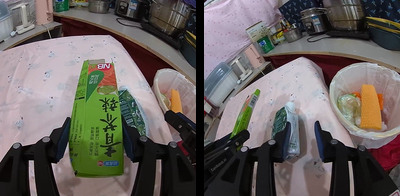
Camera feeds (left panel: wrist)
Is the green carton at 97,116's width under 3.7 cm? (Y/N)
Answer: N
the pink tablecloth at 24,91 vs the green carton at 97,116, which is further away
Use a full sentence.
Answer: Between the pink tablecloth at 24,91 and the green carton at 97,116, the object deeper in the scene is the pink tablecloth.
